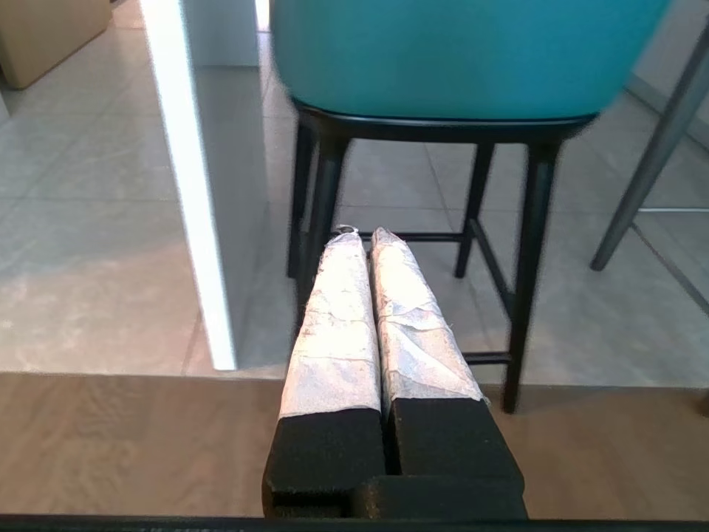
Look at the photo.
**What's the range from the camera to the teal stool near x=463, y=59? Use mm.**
~466 mm.

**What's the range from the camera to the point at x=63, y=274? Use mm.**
~1111 mm.

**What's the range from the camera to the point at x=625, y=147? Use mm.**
~1802 mm.

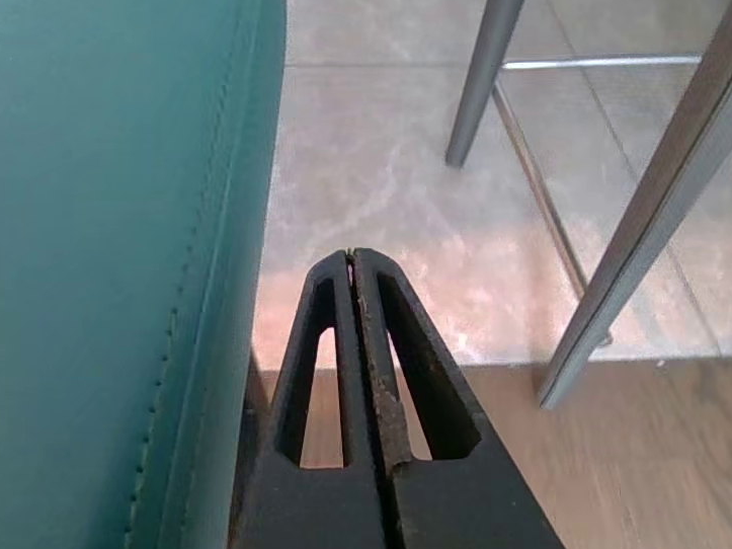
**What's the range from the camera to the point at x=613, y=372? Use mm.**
~862 mm.

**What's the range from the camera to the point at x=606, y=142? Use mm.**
~1136 mm.

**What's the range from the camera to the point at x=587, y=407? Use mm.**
~827 mm.

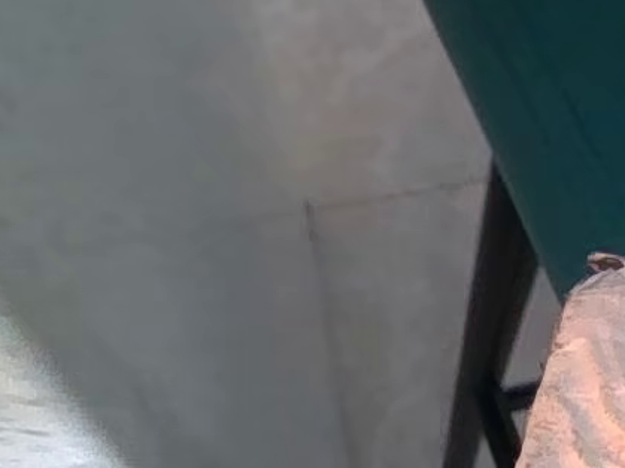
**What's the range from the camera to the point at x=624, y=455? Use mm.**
~95 mm.

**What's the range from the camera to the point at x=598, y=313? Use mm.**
~119 mm.

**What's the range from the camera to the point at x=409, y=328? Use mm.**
~968 mm.

